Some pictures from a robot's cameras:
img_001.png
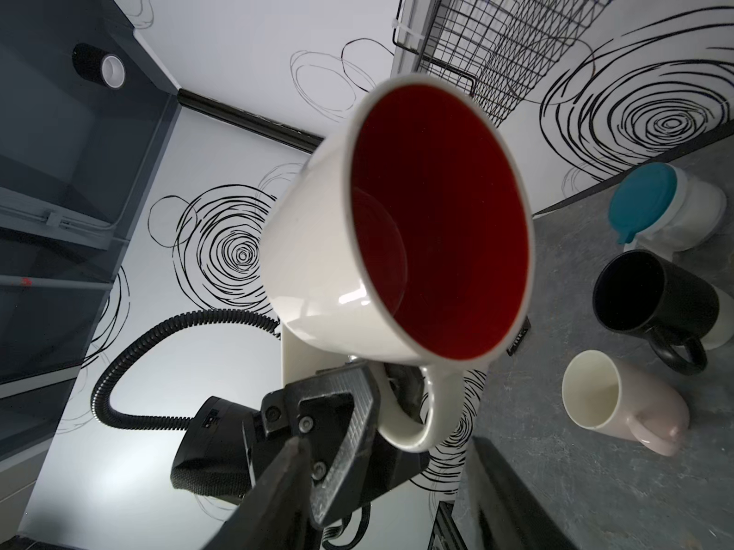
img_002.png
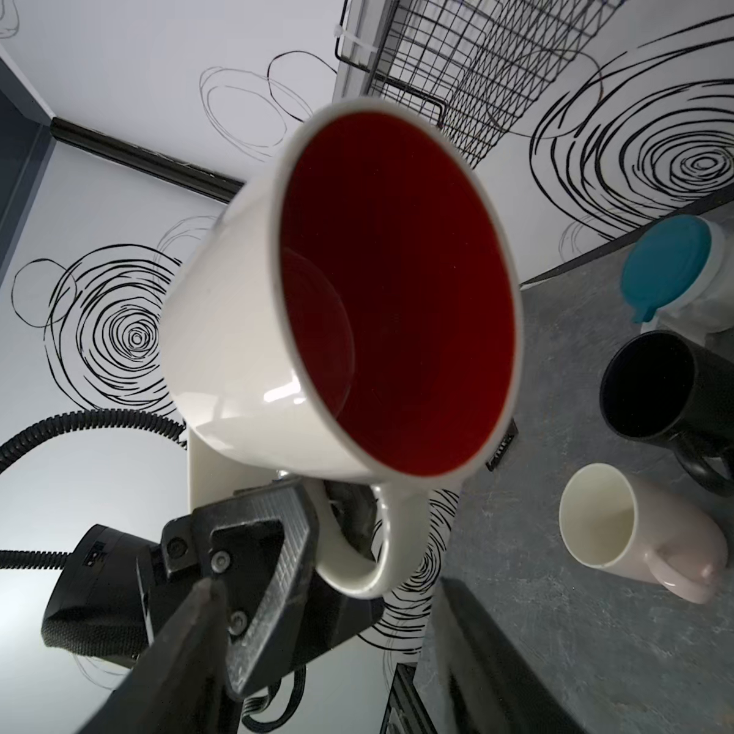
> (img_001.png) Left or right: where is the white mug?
right
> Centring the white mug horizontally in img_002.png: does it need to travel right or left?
left
